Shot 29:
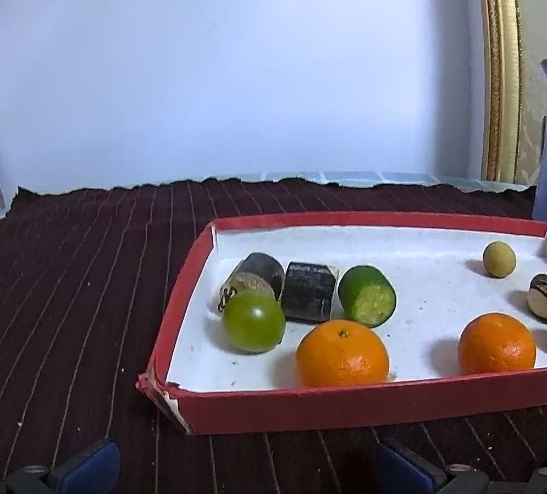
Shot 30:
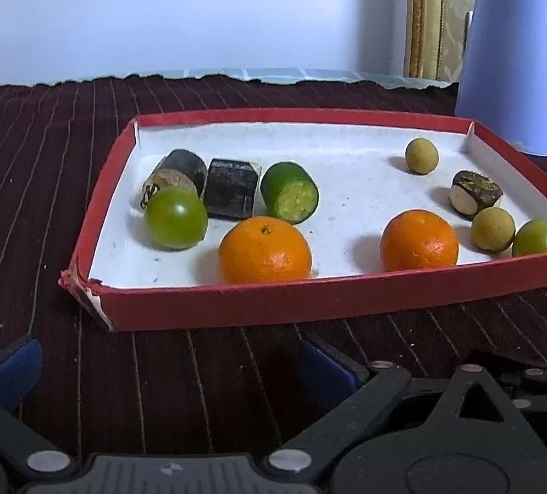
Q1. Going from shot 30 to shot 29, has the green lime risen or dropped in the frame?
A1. dropped

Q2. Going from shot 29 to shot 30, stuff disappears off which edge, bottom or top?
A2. top

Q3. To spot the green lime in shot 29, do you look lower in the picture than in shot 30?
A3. yes

